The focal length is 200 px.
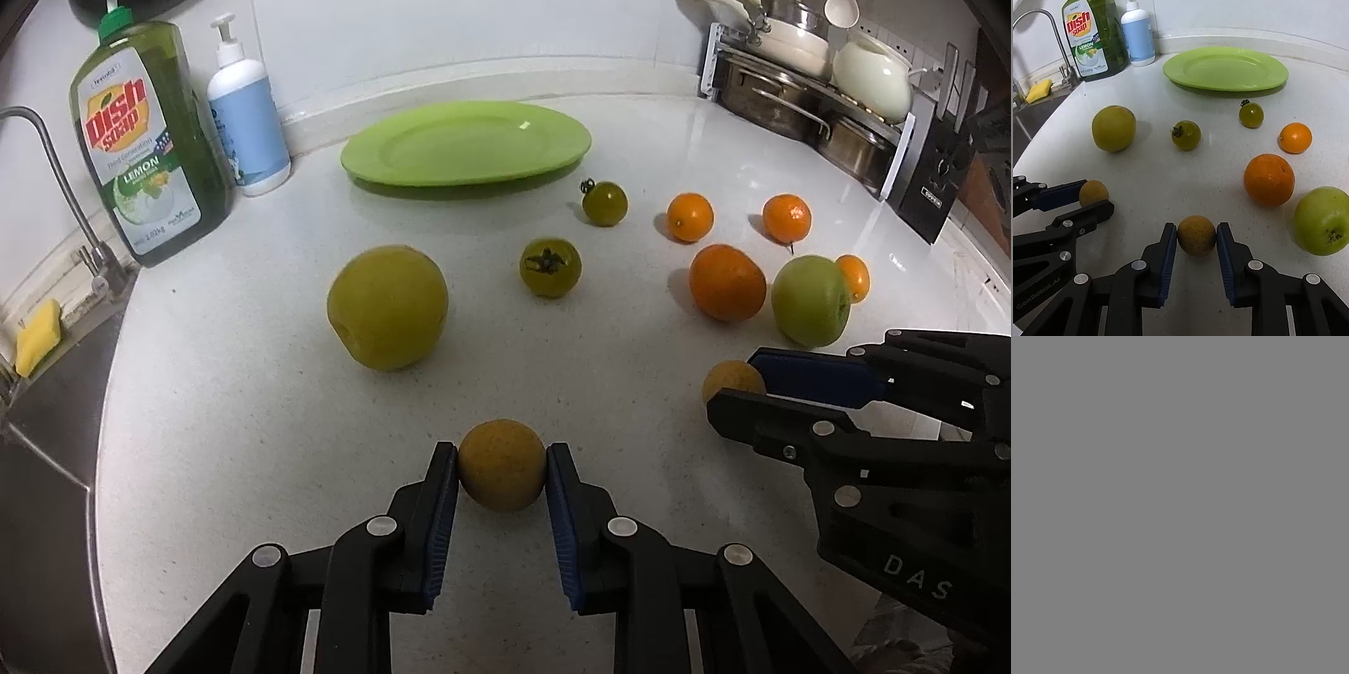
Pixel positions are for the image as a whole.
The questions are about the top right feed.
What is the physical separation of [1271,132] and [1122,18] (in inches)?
14.43

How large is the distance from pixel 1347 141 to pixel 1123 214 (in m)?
0.271

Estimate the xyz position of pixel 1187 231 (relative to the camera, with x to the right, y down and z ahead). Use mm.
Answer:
(3, 36, 107)

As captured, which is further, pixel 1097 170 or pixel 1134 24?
pixel 1134 24

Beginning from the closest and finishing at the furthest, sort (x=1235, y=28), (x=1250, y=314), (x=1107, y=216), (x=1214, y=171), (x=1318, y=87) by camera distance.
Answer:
(x=1250, y=314), (x=1107, y=216), (x=1214, y=171), (x=1318, y=87), (x=1235, y=28)

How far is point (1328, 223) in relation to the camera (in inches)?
3.50

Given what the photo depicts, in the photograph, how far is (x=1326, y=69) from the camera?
1.102 feet

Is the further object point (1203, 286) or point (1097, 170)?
point (1097, 170)

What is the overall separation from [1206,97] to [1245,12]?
28.7 cm

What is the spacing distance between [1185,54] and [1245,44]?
155mm

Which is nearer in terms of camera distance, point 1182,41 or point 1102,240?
point 1102,240

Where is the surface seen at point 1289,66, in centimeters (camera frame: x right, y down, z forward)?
(22.8, -22.2, 33.3)

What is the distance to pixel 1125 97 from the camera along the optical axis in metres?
0.295

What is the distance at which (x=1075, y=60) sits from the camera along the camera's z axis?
1.135 feet

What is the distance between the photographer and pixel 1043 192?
0.400 ft

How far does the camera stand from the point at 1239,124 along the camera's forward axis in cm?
21.6

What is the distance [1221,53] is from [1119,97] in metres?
0.229

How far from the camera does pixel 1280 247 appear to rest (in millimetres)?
123

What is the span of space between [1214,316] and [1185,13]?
52.2cm

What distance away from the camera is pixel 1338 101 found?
241 mm

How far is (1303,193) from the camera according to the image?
14.8cm

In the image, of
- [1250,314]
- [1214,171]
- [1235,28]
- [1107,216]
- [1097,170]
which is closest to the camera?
[1250,314]

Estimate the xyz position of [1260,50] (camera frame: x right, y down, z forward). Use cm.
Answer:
(18.4, -28.6, 37.9)
